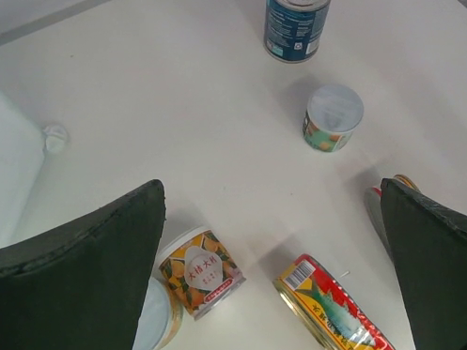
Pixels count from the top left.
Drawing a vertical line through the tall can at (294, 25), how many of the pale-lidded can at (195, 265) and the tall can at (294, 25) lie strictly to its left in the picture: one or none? one
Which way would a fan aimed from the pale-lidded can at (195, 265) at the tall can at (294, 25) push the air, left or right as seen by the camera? right
